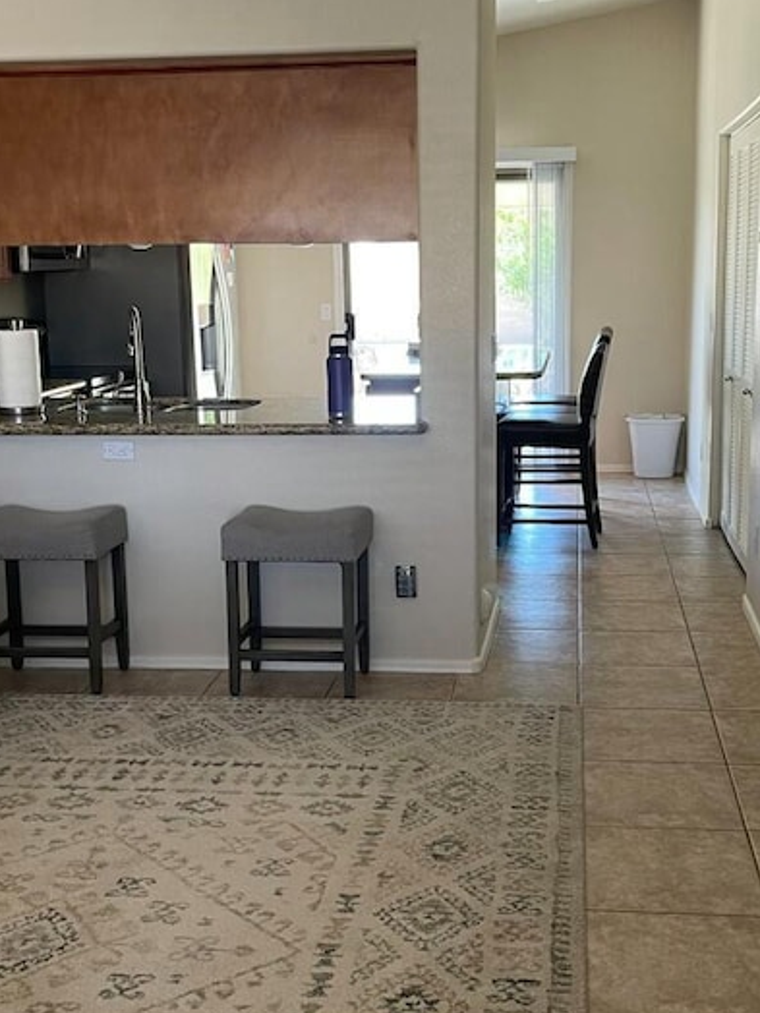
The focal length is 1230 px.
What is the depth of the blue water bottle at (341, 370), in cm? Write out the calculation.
Edge pixels: (339, 332), (342, 424)
True span: about 31.6 cm
Span in pixels = sqrt((342 - 339)^2 + (424 - 332)^2) = 92 px
Distance = focal length * true span / span in pixels = 1230 * 31.6 / 92 = 422.5 cm
